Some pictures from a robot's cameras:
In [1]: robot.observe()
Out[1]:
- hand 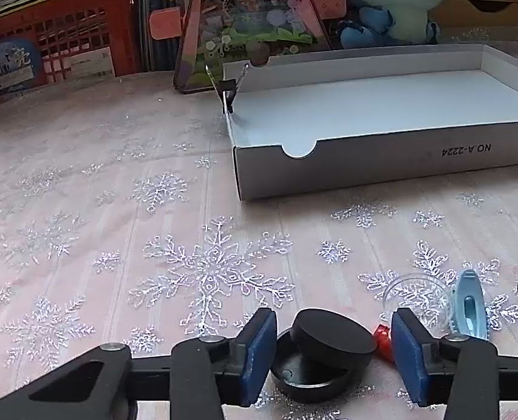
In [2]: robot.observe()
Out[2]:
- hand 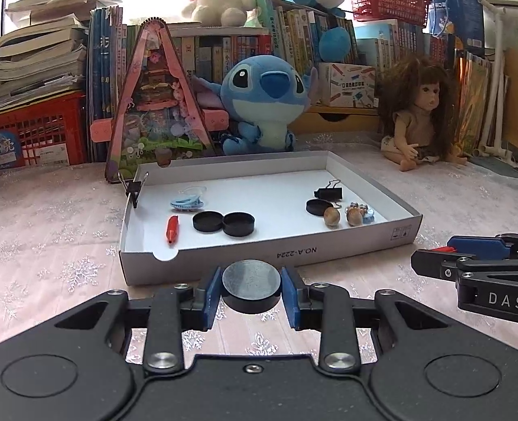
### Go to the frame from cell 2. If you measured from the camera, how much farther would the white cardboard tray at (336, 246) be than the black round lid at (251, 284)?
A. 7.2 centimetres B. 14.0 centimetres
B

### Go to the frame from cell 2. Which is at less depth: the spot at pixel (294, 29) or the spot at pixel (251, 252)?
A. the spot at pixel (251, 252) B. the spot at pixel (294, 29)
A

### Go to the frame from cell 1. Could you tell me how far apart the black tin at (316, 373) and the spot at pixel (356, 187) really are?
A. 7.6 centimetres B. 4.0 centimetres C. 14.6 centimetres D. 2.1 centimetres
C

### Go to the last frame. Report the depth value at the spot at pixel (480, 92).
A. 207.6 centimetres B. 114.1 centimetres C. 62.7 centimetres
C

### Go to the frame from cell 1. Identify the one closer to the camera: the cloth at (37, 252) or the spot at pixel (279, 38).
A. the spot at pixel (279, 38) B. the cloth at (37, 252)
B

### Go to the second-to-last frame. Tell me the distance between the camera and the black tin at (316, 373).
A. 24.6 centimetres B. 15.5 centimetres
B

